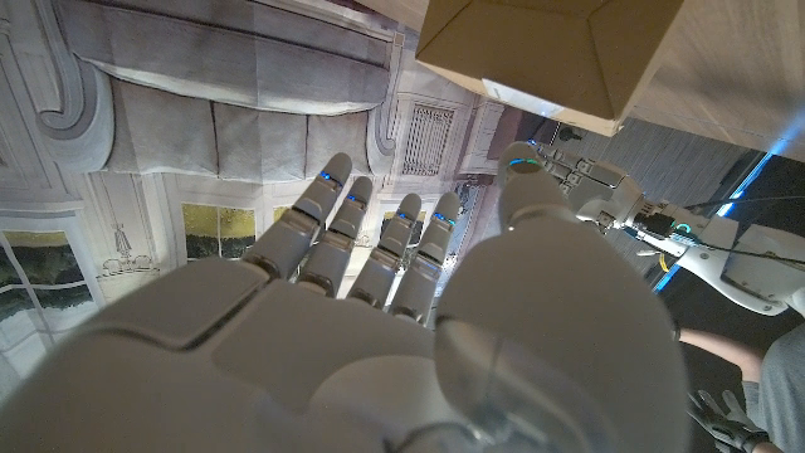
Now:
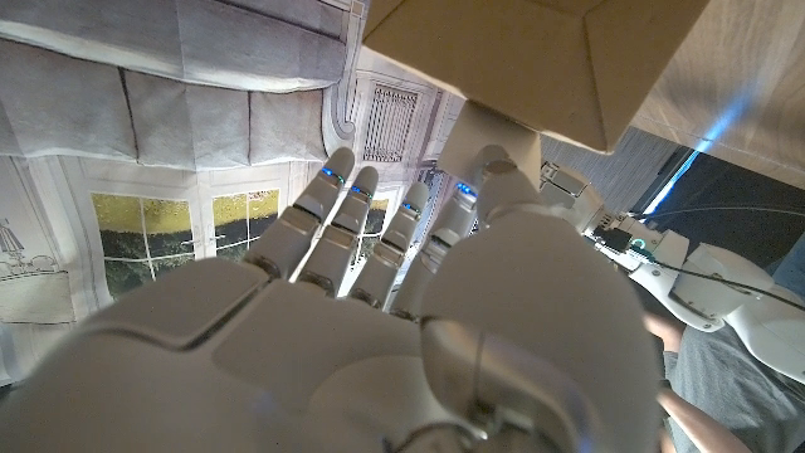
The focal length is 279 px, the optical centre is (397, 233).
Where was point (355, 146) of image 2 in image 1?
[395, 161]
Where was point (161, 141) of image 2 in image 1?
[237, 159]
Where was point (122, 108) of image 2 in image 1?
[210, 133]
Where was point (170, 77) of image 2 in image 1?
[247, 106]
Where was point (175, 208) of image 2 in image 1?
[244, 216]
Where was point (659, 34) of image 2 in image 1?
[649, 25]
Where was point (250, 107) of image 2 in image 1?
[308, 128]
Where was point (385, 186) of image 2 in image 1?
[423, 199]
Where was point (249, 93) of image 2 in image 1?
[307, 117]
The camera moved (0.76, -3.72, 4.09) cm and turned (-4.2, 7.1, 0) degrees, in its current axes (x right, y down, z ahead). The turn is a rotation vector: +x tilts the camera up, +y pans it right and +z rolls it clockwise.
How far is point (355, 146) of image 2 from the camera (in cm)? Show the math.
In image 1: (395, 161)
Lens distortion: small
Corrected for the turn = (395, 161) rotated by (4.2, -7.1, 0) degrees = (360, 138)
Shift in y = 138 - 146 = -8 px, too small to triangulate
Estimated depth: about 76.0 cm
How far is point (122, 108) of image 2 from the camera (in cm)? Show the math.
In image 1: (210, 133)
Lens distortion: small, but non-square pixels can throw off triangulation
Estimated depth: about 47.4 cm
